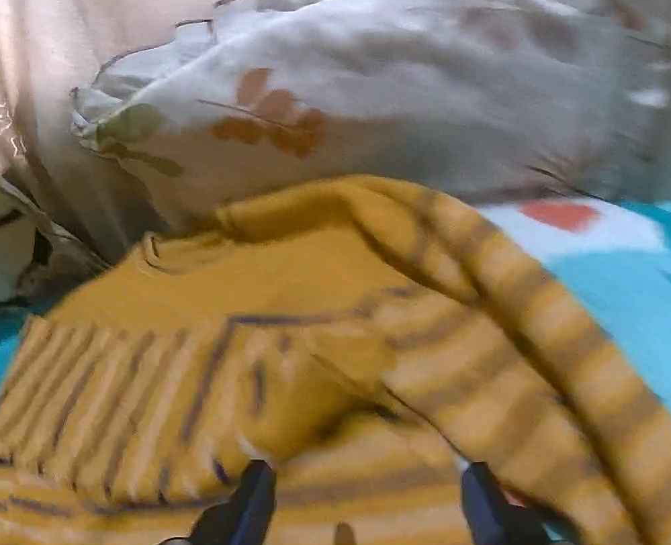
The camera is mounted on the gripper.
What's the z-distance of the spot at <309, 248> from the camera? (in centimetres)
The camera is 30.4 centimetres from the spot at <309, 248>.

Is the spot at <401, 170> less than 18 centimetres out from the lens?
Nope

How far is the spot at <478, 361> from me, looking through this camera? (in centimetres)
Estimated at 20.7 centimetres.

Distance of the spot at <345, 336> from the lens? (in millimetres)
Approximately 229 millimetres.

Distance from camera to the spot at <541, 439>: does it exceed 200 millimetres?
Nope

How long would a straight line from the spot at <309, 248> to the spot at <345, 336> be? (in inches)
It comes to 3.7 inches.

